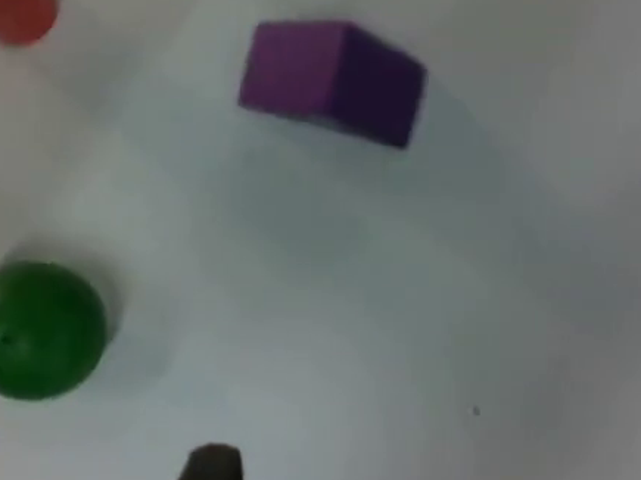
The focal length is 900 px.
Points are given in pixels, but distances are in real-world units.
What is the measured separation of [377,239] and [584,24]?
9.8 cm

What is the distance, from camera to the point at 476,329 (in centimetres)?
29.9

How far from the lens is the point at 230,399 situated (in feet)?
0.961

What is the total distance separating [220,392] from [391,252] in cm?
7.3

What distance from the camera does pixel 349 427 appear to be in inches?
11.60

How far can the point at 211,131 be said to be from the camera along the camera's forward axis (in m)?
0.298

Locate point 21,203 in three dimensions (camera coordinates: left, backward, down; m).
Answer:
(0.099, -0.293, -0.012)

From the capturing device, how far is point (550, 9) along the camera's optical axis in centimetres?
30.6

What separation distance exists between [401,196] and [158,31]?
9.8 centimetres

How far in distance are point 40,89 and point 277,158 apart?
0.082m

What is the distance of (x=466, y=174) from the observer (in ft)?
0.989

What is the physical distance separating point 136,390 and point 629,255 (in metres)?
0.168

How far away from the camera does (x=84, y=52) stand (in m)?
0.298

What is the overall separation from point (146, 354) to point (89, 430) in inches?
1.23

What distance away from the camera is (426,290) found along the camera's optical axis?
29.9 cm

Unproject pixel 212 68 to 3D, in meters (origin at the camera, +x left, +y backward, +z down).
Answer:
(0.036, -0.299, -0.057)

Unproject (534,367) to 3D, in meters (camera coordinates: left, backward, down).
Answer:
(-0.070, -0.299, 0.042)

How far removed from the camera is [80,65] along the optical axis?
0.975ft
